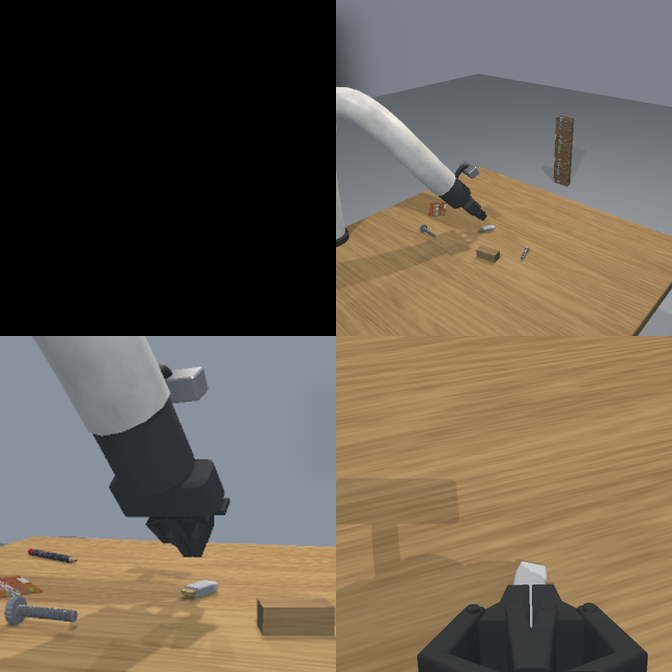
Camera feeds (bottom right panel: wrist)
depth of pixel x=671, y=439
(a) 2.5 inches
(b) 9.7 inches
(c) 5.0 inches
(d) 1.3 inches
b
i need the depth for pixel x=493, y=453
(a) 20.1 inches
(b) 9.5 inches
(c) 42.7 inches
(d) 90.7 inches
b
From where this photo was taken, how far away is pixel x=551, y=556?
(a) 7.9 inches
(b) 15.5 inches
a
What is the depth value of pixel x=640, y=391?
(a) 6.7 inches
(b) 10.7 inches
b
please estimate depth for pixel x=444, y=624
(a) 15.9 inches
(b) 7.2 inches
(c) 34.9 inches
b
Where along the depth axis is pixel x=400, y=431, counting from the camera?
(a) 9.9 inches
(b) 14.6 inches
a
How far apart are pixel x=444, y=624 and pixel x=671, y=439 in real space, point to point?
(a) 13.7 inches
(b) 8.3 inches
b
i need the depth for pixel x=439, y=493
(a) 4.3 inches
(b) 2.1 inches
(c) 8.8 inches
c
